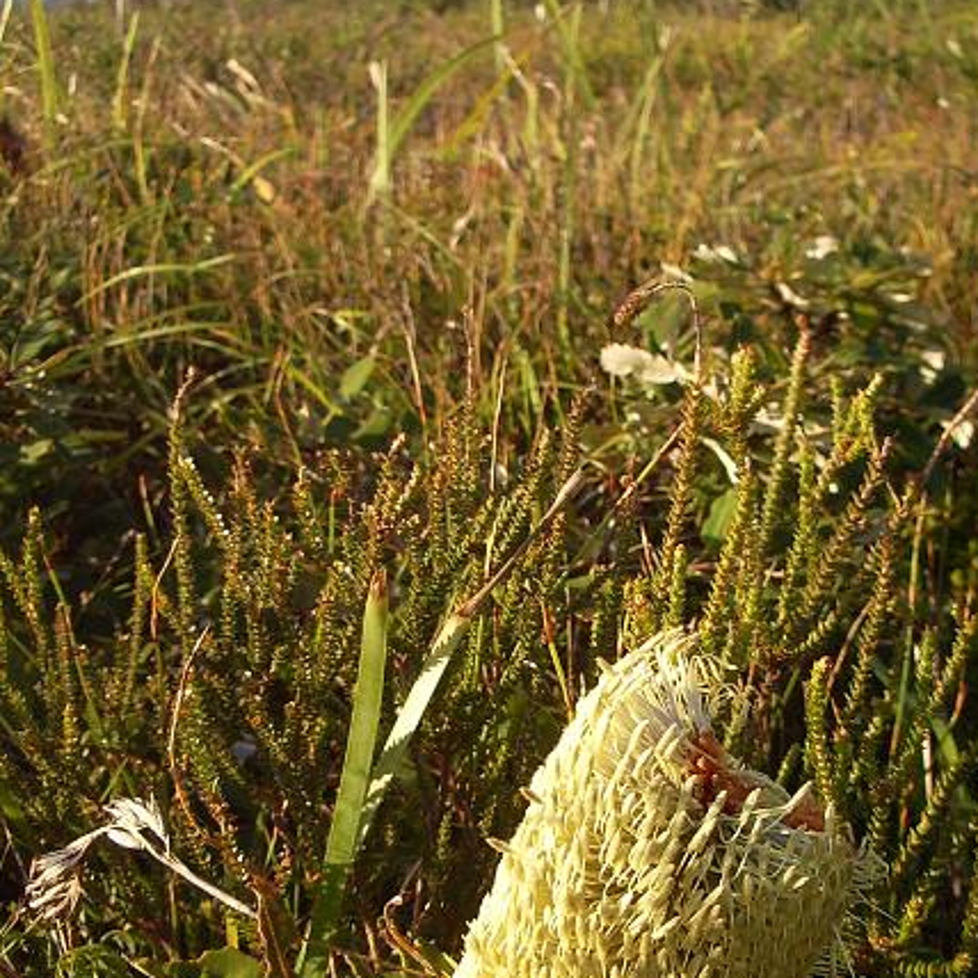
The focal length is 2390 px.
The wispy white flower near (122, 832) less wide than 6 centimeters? yes
